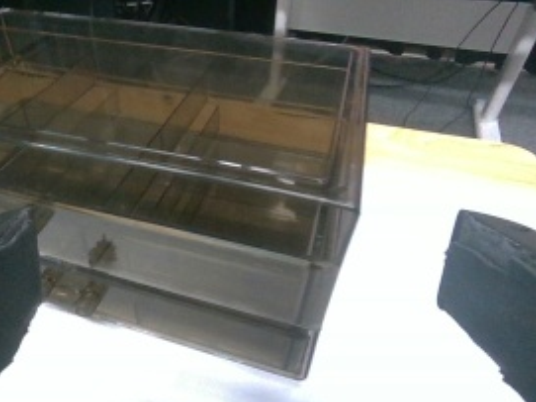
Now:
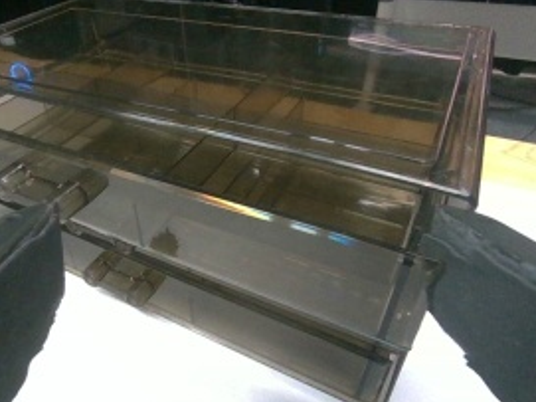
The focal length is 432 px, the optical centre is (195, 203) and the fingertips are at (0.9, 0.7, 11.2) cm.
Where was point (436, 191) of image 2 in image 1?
[330, 205]
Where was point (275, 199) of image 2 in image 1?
[196, 207]
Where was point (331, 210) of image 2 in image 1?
[244, 213]
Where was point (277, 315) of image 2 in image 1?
[210, 310]
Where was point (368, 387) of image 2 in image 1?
[293, 359]
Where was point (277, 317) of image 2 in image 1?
[211, 312]
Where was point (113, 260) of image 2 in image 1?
[57, 276]
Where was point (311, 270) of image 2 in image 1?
[235, 275]
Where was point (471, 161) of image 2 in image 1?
[355, 176]
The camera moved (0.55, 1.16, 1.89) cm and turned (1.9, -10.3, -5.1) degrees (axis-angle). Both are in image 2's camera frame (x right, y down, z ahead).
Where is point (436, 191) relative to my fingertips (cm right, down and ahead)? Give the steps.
Same point in image 1: (330, 205)
Lens distortion: small
Without the rotation = (330, 205) rotated by (-1.9, 10.3, 5.1) degrees = (420, 237)
Parallax in y = 237 - 191 = 46 px
Pixels from centre = 237 - 203 = 34 px
Depth = (focal length * move down - pixels from centre * move ahead) / parallax = (432 * 1.16 - 34 * 1.89) / 46 = (501.12 - 64.26) / 46 = 436.86 / 46 = 9.5 cm
Right of the camera = (x - centre x) * depth / focal length = (436 - 195) * 9.5 / 432 = 5.3 cm
Down from the camera = (y - centre y) * depth / focal length = (191 - 203) * 9.5 / 432 = -0.3 cm
From the fingertips = (right, down, depth) - fingertips = (5.3, -0.3, 9.5) - (0.9, 0.7, 11.2) = (4.4, -1.0, -1.7) cm
Would closing now pinch that exact spot? maybe
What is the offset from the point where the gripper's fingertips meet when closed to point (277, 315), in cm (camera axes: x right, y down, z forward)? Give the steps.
Same point in image 1: (210, 310)
Lens distortion: small
Without the rotation = (210, 310) rotated by (-1.9, 10.3, 5.1) degrees = (279, 332)
Parallax in y = 332 - 315 = 17 px
Pixels from centre = 332 - 203 = 129 px
Depth = (focal length * move down - pixels from centre * move ahead) / parallax = (432 * 1.16 - 129 * 1.89) / 17 = (501.12 - 243.81) / 17 = 257.31 / 17 = 15.1 cm
Right of the camera = (x - centre x) * depth / focal length = (277 - 195) * 15.1 / 432 = 2.9 cm
Down from the camera = (y - centre y) * depth / focal length = (315 - 203) * 15.1 / 432 = 3.9 cm
From the fingertips = (right, down, depth) - fingertips = (2.9, 3.9, 15.1) - (0.9, 0.7, 11.2) = (2.0, 3.2, 3.9) cm
Would closing now pinch that exact spot? no
